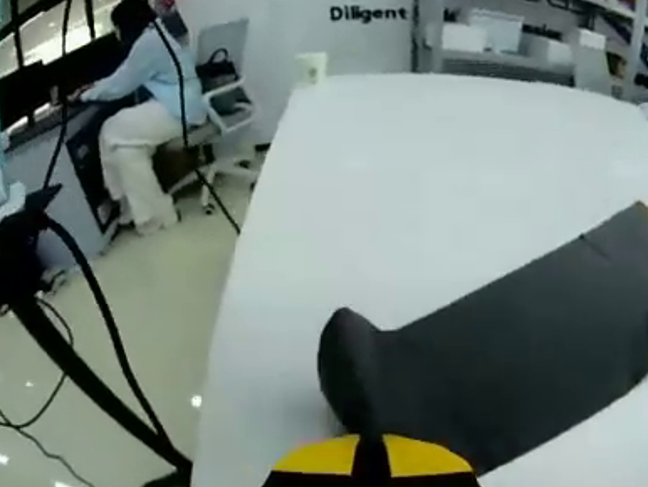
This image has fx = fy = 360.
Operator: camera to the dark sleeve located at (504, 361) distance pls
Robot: 19.0 cm
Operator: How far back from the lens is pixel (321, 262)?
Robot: 28.8 cm
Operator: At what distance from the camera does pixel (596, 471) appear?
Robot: 12.2 cm
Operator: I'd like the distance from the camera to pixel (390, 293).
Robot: 25.3 cm
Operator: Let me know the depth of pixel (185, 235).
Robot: 174.4 cm
